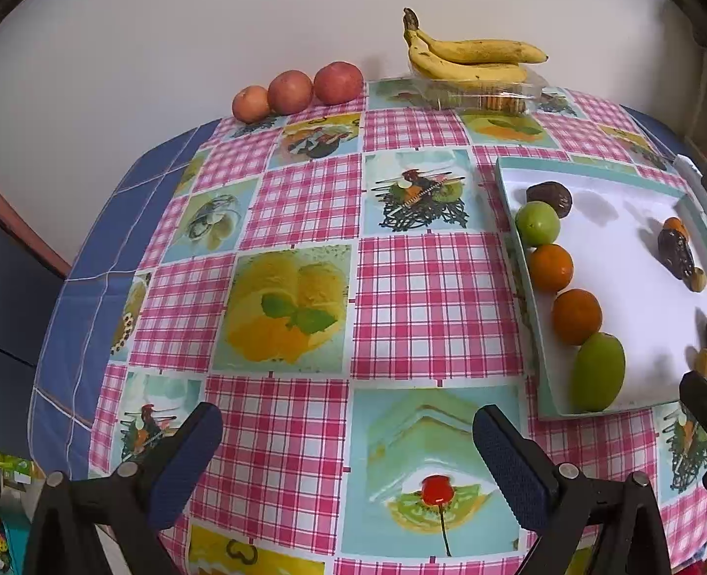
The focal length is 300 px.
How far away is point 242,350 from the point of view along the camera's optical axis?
219mm

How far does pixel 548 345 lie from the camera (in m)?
0.17

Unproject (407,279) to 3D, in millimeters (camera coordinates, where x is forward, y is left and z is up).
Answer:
(223, -40, 6)

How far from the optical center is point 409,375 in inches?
7.31

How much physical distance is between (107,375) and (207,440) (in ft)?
0.90

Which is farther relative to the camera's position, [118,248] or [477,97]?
[118,248]

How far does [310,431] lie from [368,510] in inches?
2.51

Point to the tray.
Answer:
(635, 275)

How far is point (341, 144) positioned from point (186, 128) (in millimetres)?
423

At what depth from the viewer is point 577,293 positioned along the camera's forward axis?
0.16m

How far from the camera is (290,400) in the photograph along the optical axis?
19.2 centimetres

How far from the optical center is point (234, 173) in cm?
34.9

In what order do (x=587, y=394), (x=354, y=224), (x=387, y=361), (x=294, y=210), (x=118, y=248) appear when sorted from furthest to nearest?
(x=118, y=248)
(x=294, y=210)
(x=354, y=224)
(x=387, y=361)
(x=587, y=394)

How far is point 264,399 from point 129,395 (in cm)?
15.8

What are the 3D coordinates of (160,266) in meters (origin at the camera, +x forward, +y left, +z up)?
(0.296, 0.221, 0.029)

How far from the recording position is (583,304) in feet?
0.49

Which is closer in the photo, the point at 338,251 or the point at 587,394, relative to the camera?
the point at 587,394

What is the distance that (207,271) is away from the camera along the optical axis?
0.27 m
